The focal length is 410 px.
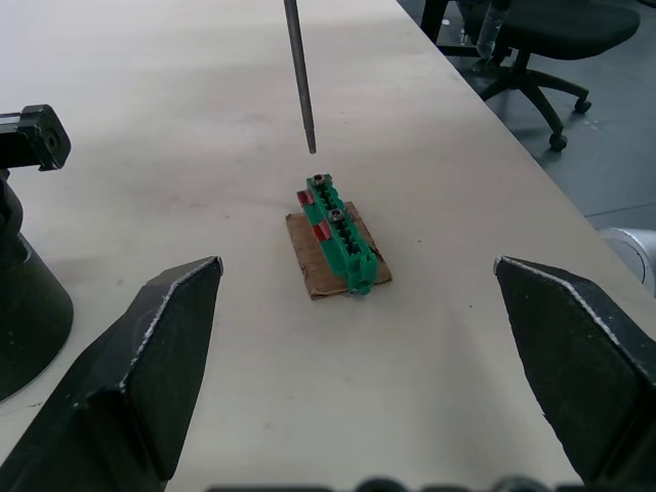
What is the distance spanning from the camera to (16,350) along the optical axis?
0.105m

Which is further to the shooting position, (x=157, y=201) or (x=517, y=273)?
(x=157, y=201)

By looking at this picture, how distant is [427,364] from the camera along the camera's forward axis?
0.374 feet

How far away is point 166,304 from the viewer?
7.0cm

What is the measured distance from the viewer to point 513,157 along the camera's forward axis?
0.602 ft

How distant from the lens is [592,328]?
0.066 m

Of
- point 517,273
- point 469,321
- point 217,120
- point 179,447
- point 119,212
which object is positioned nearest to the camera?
point 179,447

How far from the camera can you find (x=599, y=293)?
7.2 cm

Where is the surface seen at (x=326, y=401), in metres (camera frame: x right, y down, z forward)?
(0.000, 0.042, 0.108)

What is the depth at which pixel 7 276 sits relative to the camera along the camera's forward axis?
0.101m

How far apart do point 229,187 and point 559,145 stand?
4.623ft

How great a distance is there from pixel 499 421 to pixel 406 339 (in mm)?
32

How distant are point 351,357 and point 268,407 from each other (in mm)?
27

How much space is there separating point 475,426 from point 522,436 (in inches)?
0.45

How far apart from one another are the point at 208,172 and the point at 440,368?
12.7 centimetres

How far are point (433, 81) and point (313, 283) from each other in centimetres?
16.5

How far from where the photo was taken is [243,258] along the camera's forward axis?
14.4 centimetres

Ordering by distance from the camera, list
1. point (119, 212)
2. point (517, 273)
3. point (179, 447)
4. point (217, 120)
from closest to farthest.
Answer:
point (179, 447)
point (517, 273)
point (119, 212)
point (217, 120)

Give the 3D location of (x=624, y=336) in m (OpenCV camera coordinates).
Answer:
(0.047, 0.015, 0.063)

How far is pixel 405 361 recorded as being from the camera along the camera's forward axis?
0.115 m

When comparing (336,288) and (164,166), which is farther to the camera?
(164,166)

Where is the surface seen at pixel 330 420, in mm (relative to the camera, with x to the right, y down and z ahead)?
(1, 46, 104)

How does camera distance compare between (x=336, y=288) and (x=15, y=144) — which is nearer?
(x=15, y=144)
